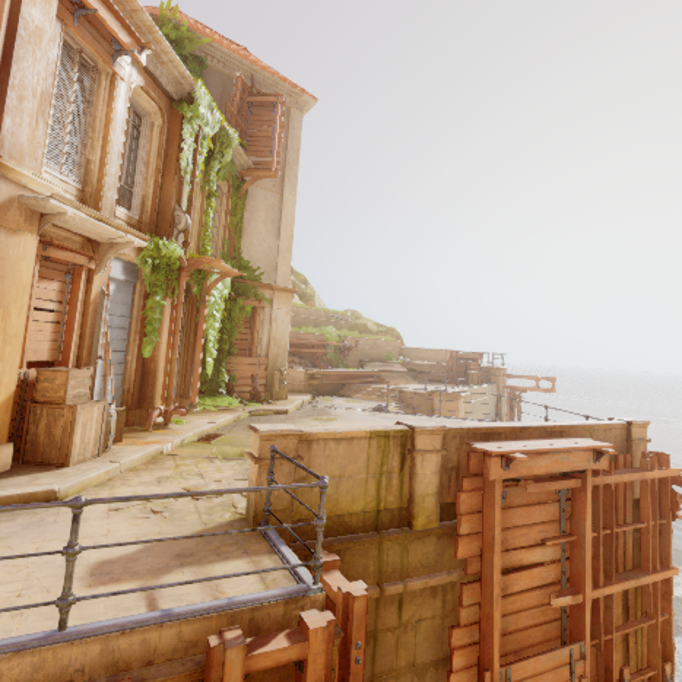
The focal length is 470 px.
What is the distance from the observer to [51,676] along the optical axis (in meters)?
3.79

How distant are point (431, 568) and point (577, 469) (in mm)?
2909

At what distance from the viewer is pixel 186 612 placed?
4.20 metres

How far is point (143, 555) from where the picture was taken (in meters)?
5.31

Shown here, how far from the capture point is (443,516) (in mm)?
7557

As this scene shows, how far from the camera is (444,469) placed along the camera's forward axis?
7554mm

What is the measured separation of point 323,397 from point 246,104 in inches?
501

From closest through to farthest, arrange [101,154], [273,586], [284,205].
[273,586] < [101,154] < [284,205]

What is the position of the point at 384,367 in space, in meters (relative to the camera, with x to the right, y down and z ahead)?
(2.80, 1.50, 29.44)

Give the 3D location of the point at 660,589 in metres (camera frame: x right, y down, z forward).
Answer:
(6.33, 4.84, 9.45)

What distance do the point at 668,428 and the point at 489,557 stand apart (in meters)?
90.2

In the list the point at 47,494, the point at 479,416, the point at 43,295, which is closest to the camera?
the point at 47,494

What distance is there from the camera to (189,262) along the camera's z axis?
13.5 metres

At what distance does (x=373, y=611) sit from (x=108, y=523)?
12.2 feet

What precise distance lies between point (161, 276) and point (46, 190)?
14.2 feet

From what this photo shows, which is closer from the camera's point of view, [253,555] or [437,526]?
[253,555]

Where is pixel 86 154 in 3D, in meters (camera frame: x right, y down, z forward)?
(-5.18, -3.87, 9.50)

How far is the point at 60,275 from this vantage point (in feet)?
29.6

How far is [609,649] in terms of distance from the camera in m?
8.63

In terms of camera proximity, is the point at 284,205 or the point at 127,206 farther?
the point at 284,205

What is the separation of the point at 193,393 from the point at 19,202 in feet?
28.3

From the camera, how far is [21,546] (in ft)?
17.7

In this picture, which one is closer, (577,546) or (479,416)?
(577,546)
